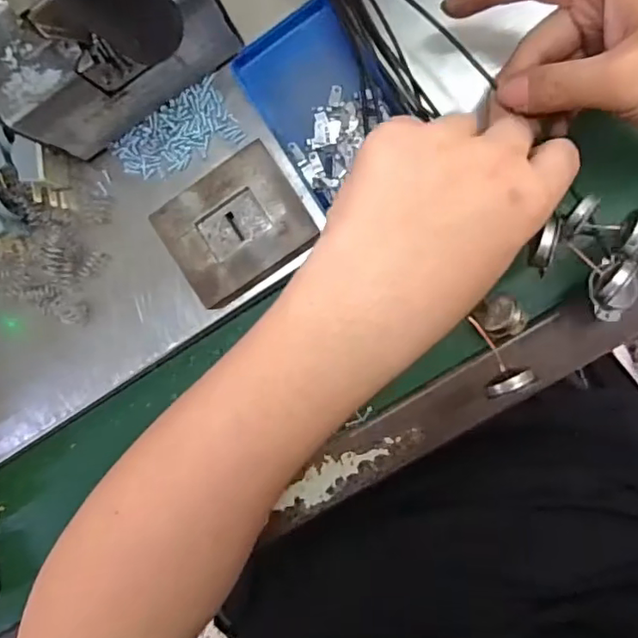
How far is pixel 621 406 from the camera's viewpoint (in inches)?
16.82

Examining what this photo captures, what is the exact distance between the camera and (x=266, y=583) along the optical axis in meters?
0.428

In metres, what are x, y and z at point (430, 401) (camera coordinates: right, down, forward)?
(0.070, 0.052, 0.354)

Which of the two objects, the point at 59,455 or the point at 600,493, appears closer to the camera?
the point at 600,493

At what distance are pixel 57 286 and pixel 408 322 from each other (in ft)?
0.781

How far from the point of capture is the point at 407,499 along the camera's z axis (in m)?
0.387

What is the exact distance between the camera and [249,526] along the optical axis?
257 mm

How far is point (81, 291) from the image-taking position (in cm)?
35.9

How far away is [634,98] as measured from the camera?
23.9cm

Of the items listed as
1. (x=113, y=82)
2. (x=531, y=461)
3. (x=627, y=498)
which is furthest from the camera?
(x=531, y=461)

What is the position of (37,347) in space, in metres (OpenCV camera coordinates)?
(-0.182, 0.019, 0.367)

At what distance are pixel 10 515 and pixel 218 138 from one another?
30.3 cm

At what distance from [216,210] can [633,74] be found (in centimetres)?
21.2

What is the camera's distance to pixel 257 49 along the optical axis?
333mm

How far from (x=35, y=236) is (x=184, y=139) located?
11.5cm

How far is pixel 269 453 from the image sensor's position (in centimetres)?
23.0

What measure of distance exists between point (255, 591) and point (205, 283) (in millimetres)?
261

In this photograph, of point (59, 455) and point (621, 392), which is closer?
point (59, 455)

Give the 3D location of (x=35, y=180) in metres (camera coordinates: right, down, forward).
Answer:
(-0.167, -0.081, 0.334)

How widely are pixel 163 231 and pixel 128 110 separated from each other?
7.1 cm

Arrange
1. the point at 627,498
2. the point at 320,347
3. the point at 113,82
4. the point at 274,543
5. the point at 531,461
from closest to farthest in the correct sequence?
1. the point at 320,347
2. the point at 113,82
3. the point at 627,498
4. the point at 531,461
5. the point at 274,543

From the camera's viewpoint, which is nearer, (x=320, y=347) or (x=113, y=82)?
(x=320, y=347)

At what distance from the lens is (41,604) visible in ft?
0.919
